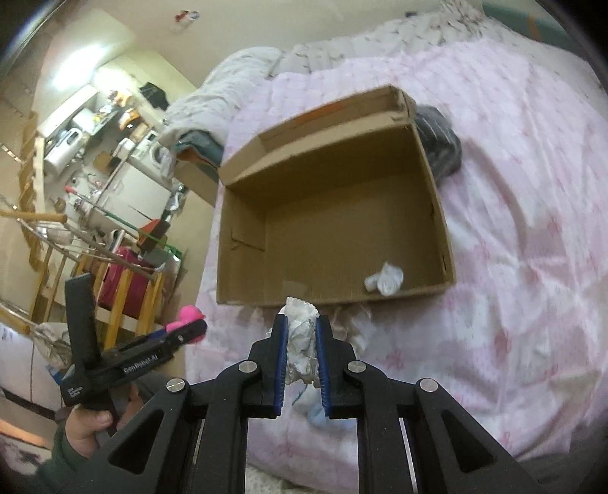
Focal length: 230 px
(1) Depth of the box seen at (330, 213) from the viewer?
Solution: 35.7 cm
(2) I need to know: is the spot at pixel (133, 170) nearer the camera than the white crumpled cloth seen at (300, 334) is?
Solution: no
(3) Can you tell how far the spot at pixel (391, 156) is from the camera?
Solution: 26.9 cm
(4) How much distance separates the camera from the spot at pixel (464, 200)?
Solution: 27.2 cm
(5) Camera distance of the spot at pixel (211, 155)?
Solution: 57.6 cm
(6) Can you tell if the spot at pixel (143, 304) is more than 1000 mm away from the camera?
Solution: yes
